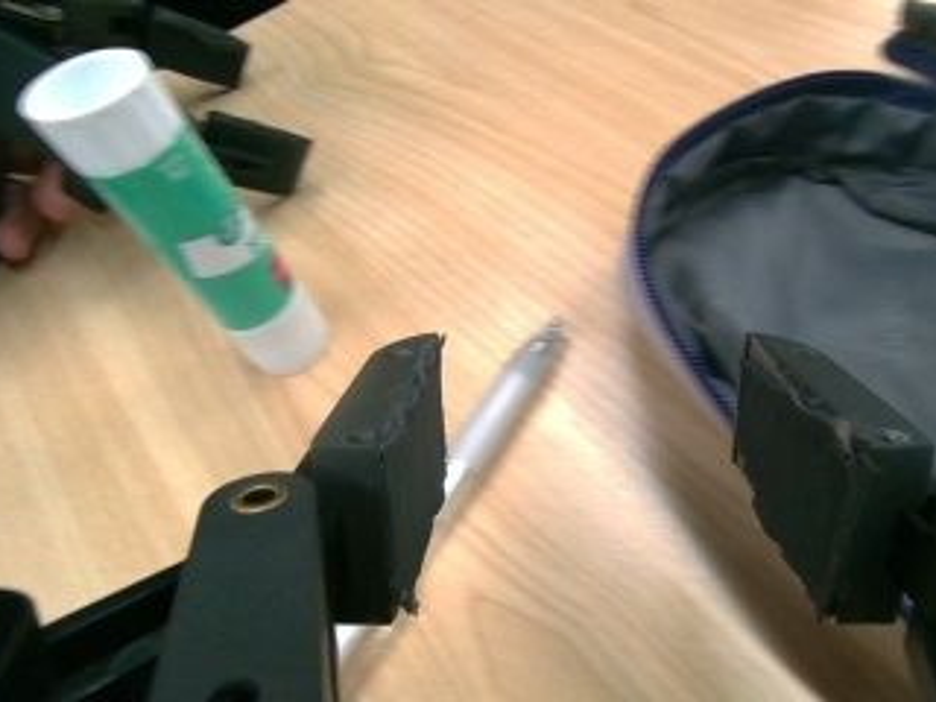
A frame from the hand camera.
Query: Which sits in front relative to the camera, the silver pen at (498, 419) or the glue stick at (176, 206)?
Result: The glue stick
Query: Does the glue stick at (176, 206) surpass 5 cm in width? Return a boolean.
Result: False
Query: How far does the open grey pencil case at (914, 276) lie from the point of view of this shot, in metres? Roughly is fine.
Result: Approximately 0.18 m
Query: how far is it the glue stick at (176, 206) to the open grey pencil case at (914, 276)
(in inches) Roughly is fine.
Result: Approximately 8 in
